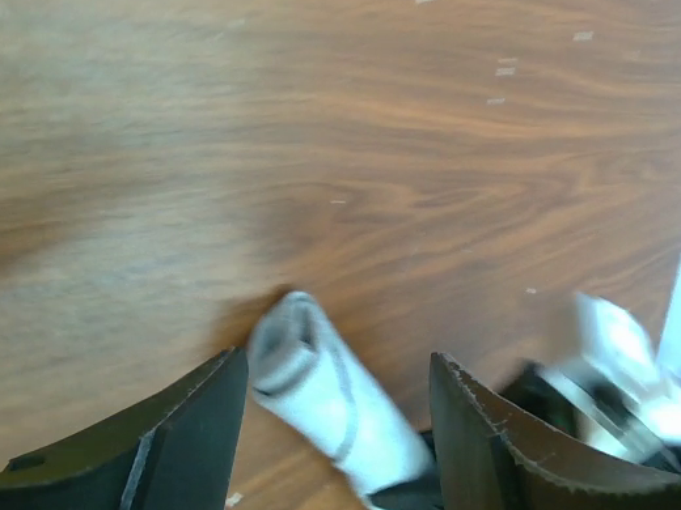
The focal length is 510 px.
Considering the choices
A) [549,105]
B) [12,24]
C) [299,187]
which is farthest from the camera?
[549,105]

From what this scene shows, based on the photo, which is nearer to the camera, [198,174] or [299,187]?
[198,174]

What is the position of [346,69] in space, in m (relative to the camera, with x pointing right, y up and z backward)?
(0.003, 0.088, -0.247)

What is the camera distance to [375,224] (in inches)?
11.15

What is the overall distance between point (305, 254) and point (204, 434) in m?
0.15

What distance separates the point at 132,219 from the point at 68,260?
1.08 inches

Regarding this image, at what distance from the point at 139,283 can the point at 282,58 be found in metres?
0.11

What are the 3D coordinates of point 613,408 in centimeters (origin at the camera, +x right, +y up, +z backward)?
(10.7, -6.0, -19.2)

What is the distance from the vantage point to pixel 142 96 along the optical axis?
0.19m

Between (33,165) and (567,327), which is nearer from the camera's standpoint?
(33,165)

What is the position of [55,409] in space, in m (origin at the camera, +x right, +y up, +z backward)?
(-0.111, -0.061, -0.201)

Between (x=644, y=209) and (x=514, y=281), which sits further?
(x=644, y=209)

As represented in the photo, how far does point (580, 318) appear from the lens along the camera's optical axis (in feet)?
0.69

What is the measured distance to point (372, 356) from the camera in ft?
1.01

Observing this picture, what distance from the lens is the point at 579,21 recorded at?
360mm

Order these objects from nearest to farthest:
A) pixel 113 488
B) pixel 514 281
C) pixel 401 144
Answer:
pixel 113 488 → pixel 401 144 → pixel 514 281

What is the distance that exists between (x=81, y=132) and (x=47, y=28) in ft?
0.11

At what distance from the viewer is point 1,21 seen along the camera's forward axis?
0.537ft

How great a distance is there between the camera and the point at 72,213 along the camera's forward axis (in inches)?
7.42

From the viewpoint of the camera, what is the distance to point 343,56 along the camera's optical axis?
24.4 centimetres

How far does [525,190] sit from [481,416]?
30.8 cm

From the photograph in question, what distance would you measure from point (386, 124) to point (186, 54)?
0.11 m

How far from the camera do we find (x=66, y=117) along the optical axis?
0.591 feet
